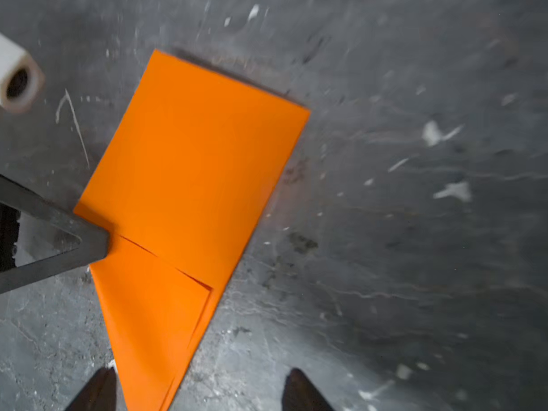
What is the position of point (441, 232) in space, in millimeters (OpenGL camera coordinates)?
(65, -11, -144)

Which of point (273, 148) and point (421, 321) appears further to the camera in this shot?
point (273, 148)

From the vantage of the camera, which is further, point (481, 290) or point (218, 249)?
point (218, 249)

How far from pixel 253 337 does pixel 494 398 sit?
3.63 inches

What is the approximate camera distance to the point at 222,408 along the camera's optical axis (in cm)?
15.3

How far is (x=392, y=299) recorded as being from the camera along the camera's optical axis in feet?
0.473

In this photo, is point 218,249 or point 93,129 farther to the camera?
point 93,129

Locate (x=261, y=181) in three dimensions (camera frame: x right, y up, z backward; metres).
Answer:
(-0.008, 0.012, -0.161)

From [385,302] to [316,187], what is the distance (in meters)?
0.056

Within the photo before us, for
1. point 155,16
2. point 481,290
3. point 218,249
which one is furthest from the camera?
point 155,16

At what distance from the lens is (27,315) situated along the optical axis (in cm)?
19.0

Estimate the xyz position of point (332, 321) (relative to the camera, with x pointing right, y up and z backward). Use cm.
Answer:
(2.5, -5.0, -14.8)

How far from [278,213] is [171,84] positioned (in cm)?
9.8

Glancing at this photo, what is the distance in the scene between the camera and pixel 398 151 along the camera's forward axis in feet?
0.496

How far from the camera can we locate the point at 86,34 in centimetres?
20.9

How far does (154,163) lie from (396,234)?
129 mm

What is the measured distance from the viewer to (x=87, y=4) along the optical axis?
0.213 meters

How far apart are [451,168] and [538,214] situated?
30 mm

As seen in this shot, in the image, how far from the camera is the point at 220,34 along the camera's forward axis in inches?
7.08

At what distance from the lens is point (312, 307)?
150 mm

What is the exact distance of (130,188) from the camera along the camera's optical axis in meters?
0.170

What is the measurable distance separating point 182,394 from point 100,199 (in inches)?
4.70

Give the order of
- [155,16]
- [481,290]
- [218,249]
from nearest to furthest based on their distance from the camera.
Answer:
[481,290] < [218,249] < [155,16]
